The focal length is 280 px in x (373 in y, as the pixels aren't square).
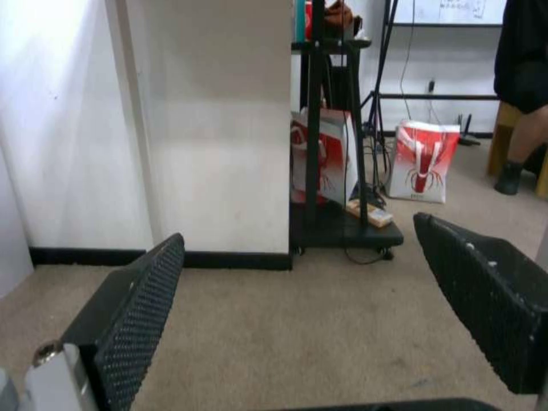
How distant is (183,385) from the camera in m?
0.62

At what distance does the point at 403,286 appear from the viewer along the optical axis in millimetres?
903

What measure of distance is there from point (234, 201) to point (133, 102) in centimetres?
35.5

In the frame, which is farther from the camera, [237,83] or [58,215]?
[58,215]

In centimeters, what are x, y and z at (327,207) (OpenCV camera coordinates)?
(21.1, -1.1, 116.2)

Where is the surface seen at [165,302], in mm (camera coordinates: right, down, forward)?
(-42, 26, 104)

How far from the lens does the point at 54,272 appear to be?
37.17 inches

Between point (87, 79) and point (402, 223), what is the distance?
126.5cm

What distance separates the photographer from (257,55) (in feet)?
2.51

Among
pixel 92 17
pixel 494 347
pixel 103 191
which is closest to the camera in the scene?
pixel 494 347

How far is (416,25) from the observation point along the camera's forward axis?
2.36 m

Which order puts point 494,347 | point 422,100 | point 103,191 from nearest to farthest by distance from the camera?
point 494,347, point 103,191, point 422,100

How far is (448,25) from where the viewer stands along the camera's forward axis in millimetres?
2315

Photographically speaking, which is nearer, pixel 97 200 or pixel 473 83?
pixel 97 200

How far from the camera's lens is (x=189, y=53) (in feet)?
2.50

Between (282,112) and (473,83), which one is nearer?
(282,112)

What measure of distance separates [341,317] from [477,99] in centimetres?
266.8

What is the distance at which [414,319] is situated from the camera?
0.78 m

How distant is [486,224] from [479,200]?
0.28 meters

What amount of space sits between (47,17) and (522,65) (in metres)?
2.15

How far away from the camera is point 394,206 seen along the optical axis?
1.42 metres

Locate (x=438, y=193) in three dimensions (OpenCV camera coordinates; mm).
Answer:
(841, -71, 1445)

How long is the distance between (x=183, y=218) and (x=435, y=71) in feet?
8.99
